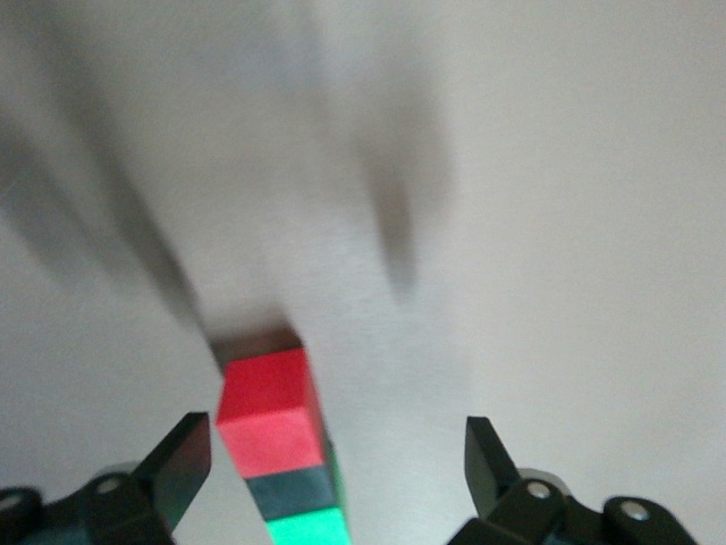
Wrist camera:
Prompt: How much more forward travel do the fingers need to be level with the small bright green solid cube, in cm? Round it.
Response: 1 centimeter

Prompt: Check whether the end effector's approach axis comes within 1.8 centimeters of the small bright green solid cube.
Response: no

